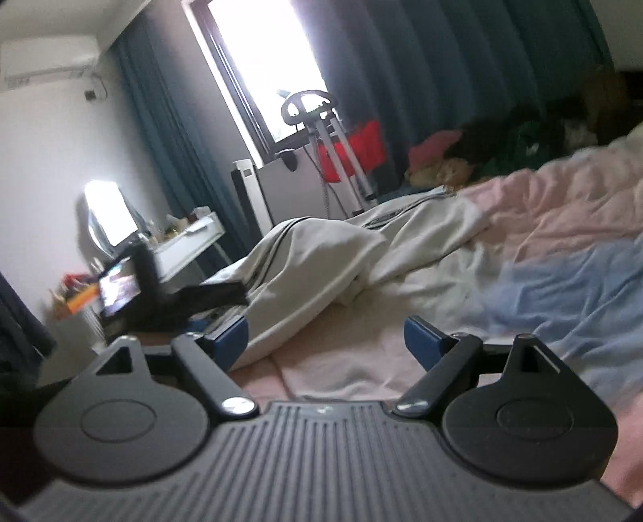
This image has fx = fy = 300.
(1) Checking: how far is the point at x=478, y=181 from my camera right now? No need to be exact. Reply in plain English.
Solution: Relative to the camera, the point at x=478, y=181 sits at a depth of 1.0 m.
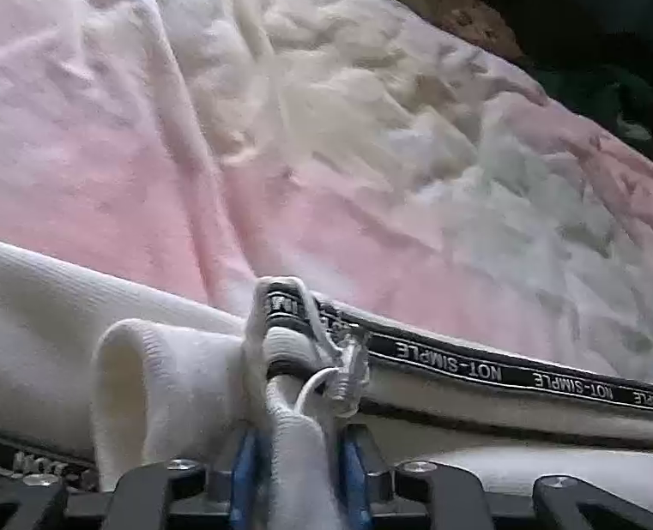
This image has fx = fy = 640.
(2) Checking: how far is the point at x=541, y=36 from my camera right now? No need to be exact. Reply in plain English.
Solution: Relative to the camera, the point at x=541, y=36 sits at a depth of 1.2 m.
